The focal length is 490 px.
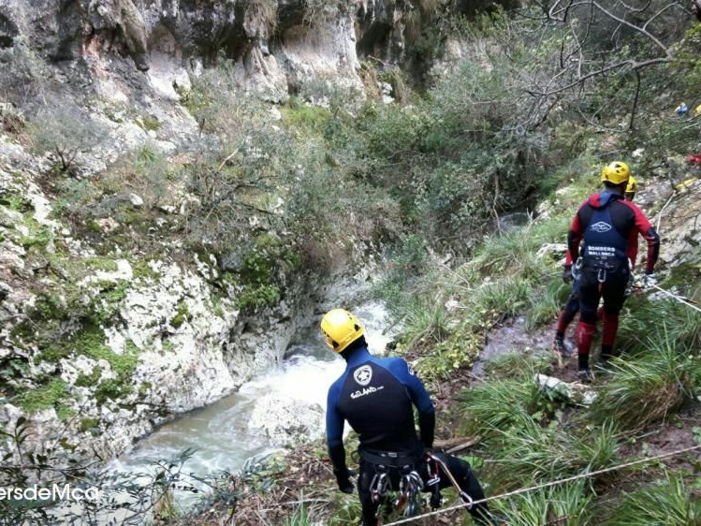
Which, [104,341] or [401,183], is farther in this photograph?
[401,183]

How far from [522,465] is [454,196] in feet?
25.5

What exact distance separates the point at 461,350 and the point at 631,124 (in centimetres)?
297

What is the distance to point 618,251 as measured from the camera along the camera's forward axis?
12.6ft

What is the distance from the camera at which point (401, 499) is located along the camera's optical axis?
280 centimetres

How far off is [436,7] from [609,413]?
52.5 feet

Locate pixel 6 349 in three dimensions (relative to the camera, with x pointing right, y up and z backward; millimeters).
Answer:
(-3649, -919, -5380)

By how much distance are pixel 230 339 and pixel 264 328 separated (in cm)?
76

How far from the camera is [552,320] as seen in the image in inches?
229

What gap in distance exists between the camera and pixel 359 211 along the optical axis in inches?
402

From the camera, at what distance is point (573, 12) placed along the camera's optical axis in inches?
429

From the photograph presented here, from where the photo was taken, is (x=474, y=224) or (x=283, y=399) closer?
(x=283, y=399)

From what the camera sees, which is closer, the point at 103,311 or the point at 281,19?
the point at 103,311

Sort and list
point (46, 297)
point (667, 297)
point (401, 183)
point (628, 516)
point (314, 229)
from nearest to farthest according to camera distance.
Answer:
point (628, 516)
point (667, 297)
point (46, 297)
point (314, 229)
point (401, 183)

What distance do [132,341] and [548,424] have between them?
505cm

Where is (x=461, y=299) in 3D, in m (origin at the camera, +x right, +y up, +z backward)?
(1.66, -0.53, -7.19)

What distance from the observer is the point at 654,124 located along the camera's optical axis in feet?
19.8

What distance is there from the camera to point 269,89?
12.1 metres

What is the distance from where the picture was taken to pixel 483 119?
10.8 m

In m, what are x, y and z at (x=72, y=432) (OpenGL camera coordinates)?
(-2.97, -1.82, -5.40)

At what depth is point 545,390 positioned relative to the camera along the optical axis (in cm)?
413

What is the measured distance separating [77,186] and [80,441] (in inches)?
142

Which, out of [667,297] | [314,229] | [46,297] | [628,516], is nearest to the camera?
[628,516]
